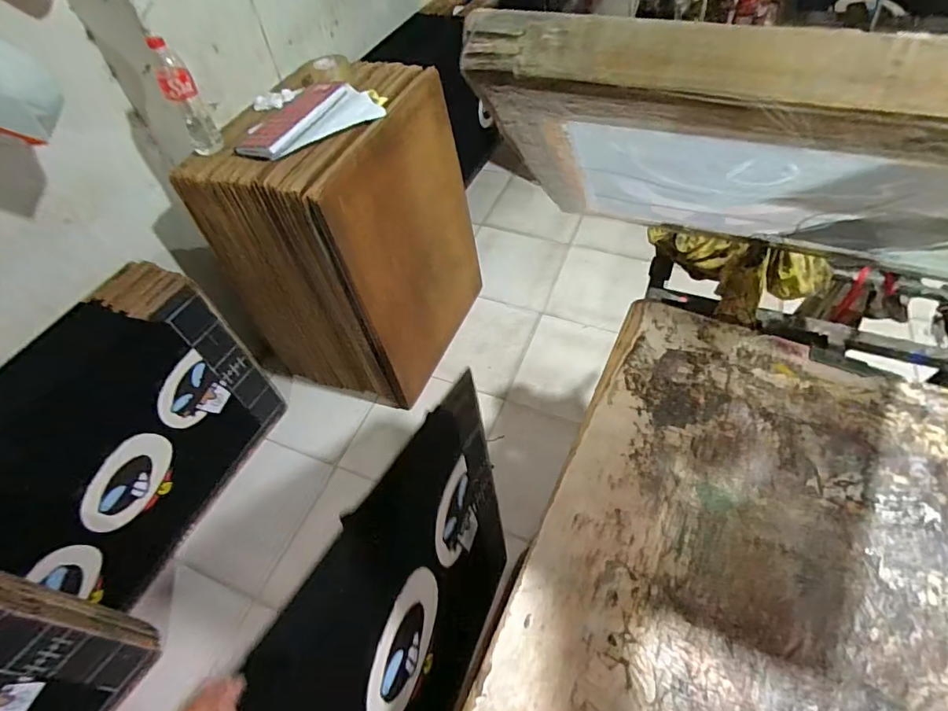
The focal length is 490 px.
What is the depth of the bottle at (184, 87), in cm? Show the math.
Edges: (149, 34), (214, 153)
Actual size ≈ 29.4 cm
Size in pixels = √((214 - 149)² + (153 - 34)²) = 136 px
Distance from the camera = focal length × actual size / size in pixels = 490 × 29.4 / 136 = 105.9 cm
